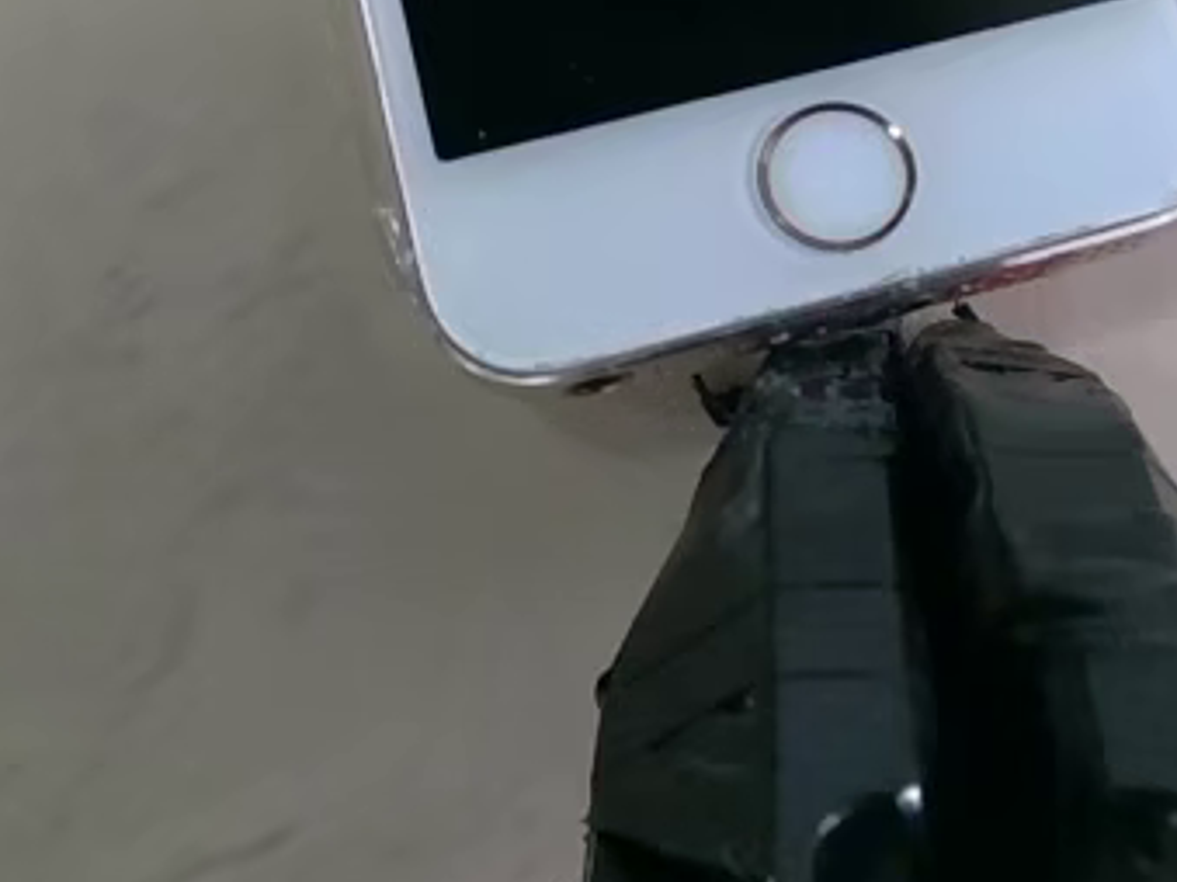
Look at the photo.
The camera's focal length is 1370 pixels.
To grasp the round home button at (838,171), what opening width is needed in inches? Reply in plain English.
That'd be about 0.4 inches.
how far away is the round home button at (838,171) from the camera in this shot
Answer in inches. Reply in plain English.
Somewhere near 3.8 inches.
